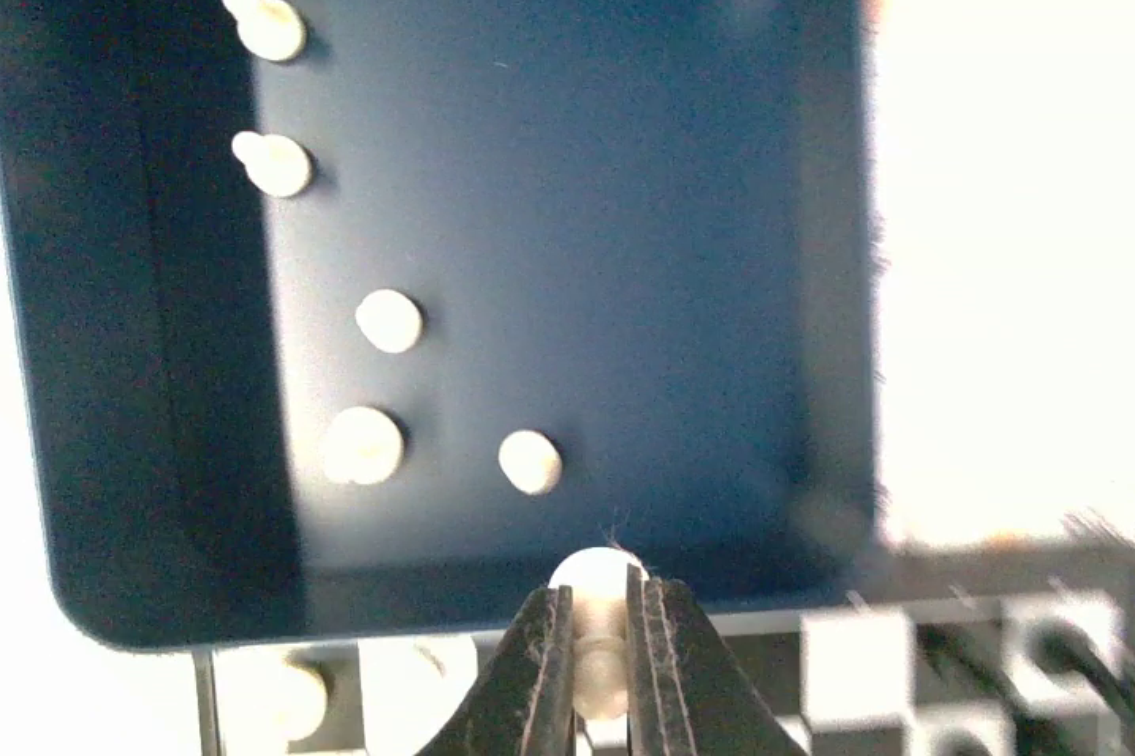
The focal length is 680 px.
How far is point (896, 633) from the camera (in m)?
0.201
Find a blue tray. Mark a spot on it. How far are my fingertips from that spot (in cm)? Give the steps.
Where the fingertips would meet: at (611, 624), depth ≈ 9.5 cm
Blue tray: at (637, 234), depth ≈ 20.0 cm
Forward = object depth - fingertip depth = 20.0 - 9.5 = 10.5 cm
Right of the fingertips ≈ 1.0 cm
Down from the fingertips ≈ -7.7 cm
Total distance = √(forward² + right² + down²) = √(10.5² + 1.0² + (-7.7)²) = 13.1 cm
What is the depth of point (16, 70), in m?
0.145
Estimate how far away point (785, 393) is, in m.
0.207
